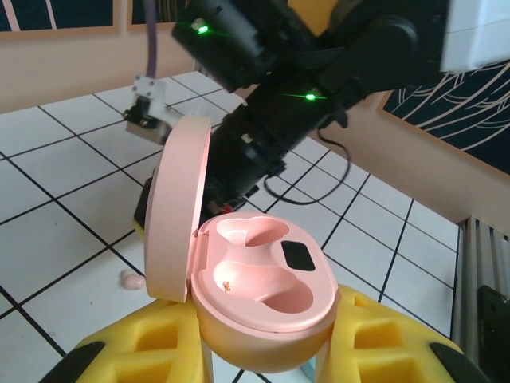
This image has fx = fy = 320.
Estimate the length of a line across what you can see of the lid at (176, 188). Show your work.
Actual size ≈ 4.7 cm
Edges: (161, 299), (186, 117)
Apparent size = √((186 − 161)² + (299 − 117)²) = 184 px
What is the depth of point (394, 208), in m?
0.601
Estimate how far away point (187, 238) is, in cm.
7.0
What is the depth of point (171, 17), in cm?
67.1
